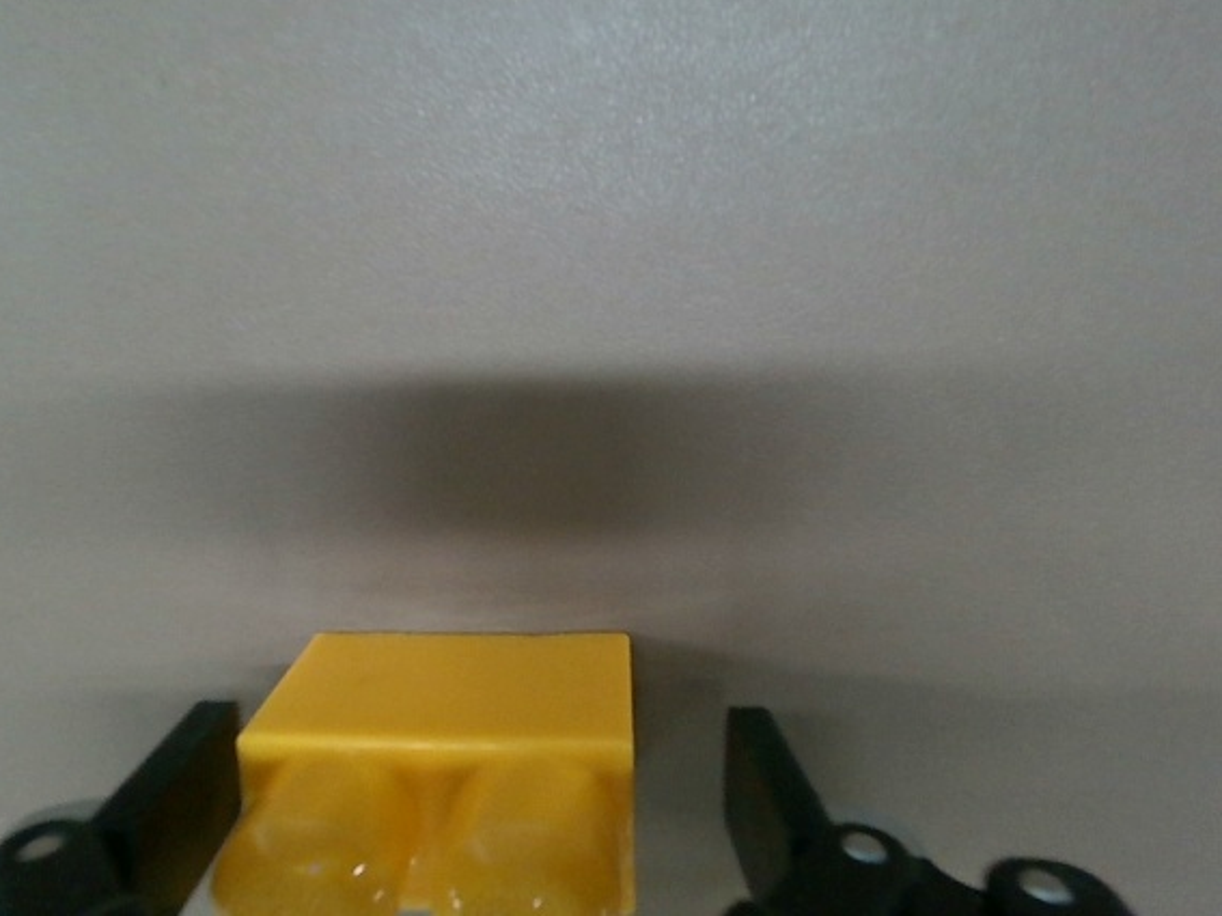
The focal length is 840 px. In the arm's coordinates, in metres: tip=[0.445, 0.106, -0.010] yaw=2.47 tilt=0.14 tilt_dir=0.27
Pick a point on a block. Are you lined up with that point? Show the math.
Block: at (447, 692)
Where the gripper would land: (486, 723)
Gap right in the picture ≈ -0.004 m
Gap up in the picture ≈ 0.018 m
Picture right, in the arm's axes = (cos(yaw), sin(yaw)) = (cos(2.47), sin(2.47)) = (-0.783, 0.622)
Picture up, in the arm's axes = (-sin(yaw), cos(yaw)) = (-0.622, -0.783)
Move = gap right × picture right + gap up × picture up = -0.004 × (-0.783, 0.622) + 0.018 × (-0.622, -0.783) = (-0.008, -0.017) m
Goal = tip + move = (0.445, 0.106) + (-0.008, -0.017) = (0.437, 0.089) m
Length of the move = √((-0.008)² + (-0.017)²) = 0.019 m
Lined up (within 0.02 m)? 0.019 < 0.02, so yes
